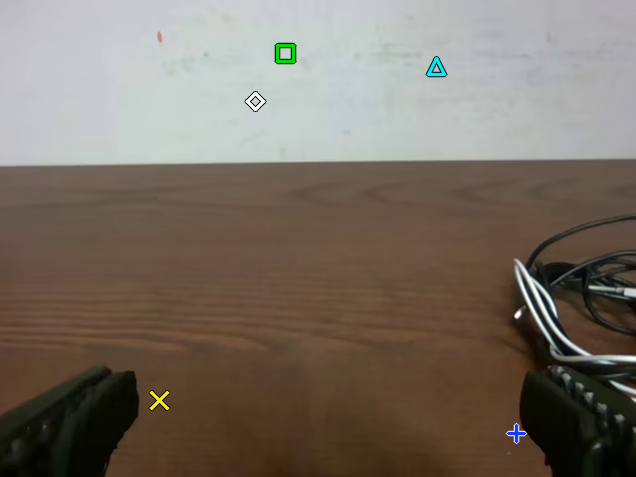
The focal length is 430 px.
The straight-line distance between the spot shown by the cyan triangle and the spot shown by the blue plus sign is 44.2 cm.
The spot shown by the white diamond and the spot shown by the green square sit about 7.3 cm from each other.
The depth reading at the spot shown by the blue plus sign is 25.4 cm.
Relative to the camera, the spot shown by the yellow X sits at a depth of 28.4 cm.
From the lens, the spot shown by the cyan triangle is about 54.0 cm away.
